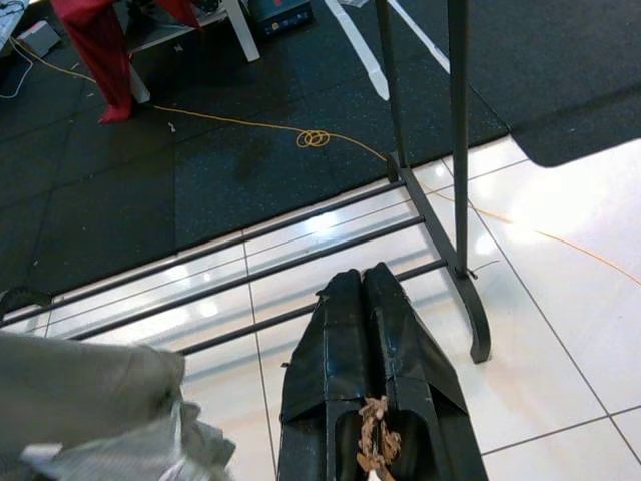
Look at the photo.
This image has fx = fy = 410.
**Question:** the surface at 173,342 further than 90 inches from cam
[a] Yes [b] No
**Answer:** [b] No

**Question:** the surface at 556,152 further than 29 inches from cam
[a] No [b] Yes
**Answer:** [b] Yes

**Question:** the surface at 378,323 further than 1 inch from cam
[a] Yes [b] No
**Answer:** [a] Yes

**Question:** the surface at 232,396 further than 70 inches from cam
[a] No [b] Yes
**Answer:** [a] No

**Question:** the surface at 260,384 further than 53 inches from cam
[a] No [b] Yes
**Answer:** [a] No

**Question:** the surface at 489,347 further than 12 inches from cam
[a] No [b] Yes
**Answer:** [b] Yes

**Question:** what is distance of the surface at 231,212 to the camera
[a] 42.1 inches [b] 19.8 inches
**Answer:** [a] 42.1 inches

